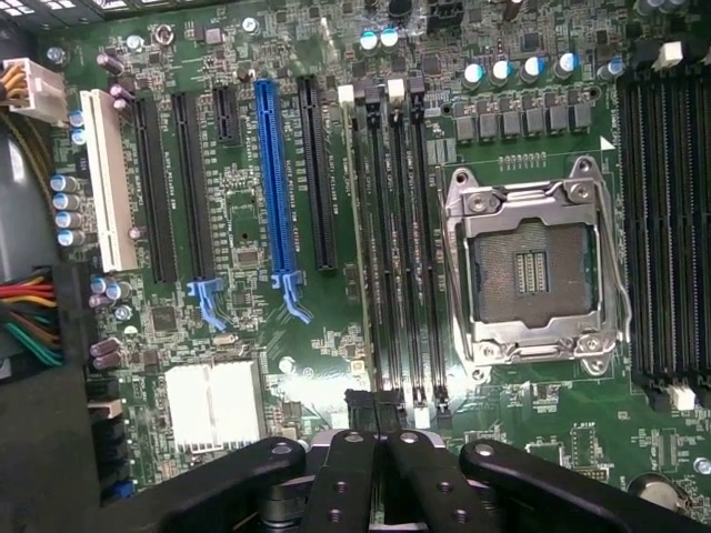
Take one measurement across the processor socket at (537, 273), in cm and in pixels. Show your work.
Real size: about 8.3 cm
Endpoints: (529, 183), (545, 360)
Apparent size = sqrt((545 - 529)^2 + (360 - 183)^2) = 178 px
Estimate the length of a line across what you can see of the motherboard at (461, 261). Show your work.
Real size: about 28.6 cm
Endpoints: (88, 261), (683, 261)
Apparent size = 683 - 88 = 595 px
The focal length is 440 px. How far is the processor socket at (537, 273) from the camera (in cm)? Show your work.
Depth = focal length * real size / apparent size = 440 * 8.3 / 178 = 20.5 cm
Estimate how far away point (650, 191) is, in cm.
19.6
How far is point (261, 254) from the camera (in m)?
0.217
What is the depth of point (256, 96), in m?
0.202
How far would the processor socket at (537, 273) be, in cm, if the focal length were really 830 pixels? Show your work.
Depth = focal length * real size / apparent size = 830 * 8.3 / 178 = 38.7 cm
